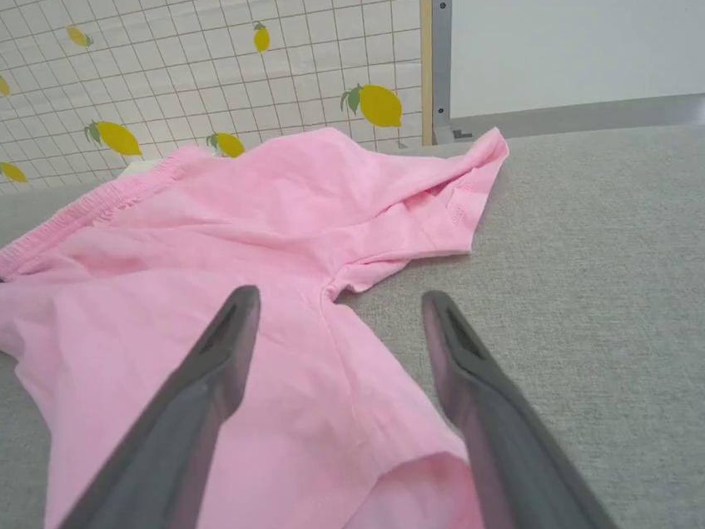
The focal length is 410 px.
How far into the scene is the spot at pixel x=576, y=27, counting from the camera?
879mm
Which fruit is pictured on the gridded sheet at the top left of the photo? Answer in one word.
Lemon
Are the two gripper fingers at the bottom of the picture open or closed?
The gripper fingers are open.
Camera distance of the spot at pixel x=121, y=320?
201mm
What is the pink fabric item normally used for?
Being worn as clothing
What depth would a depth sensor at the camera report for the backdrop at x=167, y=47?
765mm
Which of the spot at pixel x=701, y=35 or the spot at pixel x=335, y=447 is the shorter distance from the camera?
The spot at pixel x=335, y=447
